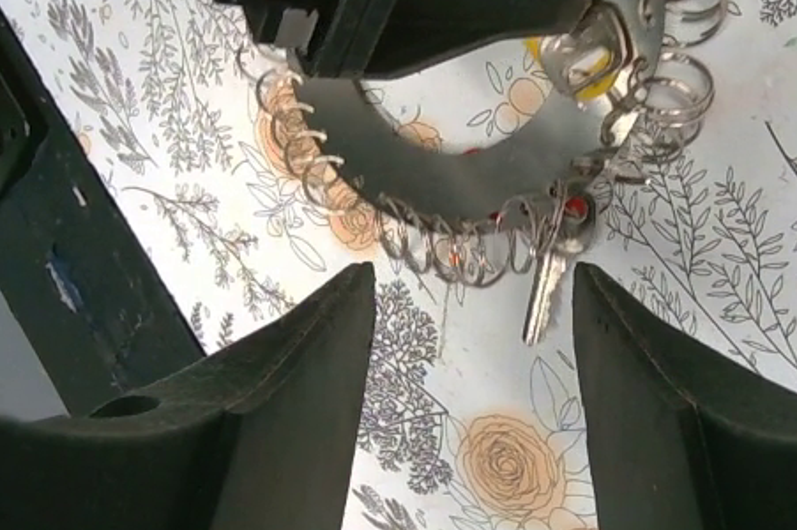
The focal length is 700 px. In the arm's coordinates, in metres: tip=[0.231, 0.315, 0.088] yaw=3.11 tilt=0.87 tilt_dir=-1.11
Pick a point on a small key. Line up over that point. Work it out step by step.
Small key: at (576, 221)
Spot straight below the gripper: (591, 223)
Gap right in the picture ~ -0.005 m
Gap up in the picture ~ 0.000 m
Picture right, in the arm's axes = (cos(yaw), sin(yaw)) = (cos(3.11), sin(3.11)) = (-1.000, 0.032)
Picture up, in the arm's axes = (-sin(yaw), cos(yaw)) = (-0.032, -1.000)
Move = gap right * picture right + gap up * picture up = -0.005 * (-1.000, 0.032) + 0.000 * (-0.032, -1.000) = (0.005, 0.000) m
Target = tip + move = (0.231, 0.315) + (0.005, 0.000) = (0.236, 0.315) m
Length of the move = sqrt(0.005**2 + 0.000**2) = 0.005 m
Lined up to begin with (within 0.02 m)? 0.005 < 0.02, so yes
